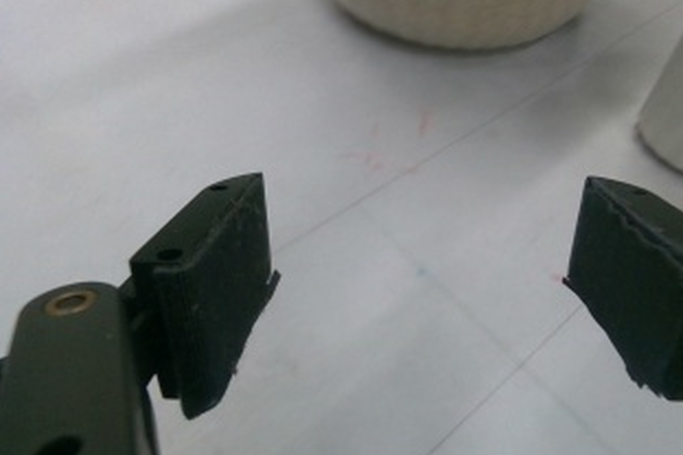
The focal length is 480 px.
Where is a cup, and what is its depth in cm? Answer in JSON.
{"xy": [456, 18], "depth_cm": 23.2}
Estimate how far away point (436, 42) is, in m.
0.25
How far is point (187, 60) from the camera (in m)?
0.25
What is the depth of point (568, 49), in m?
0.27
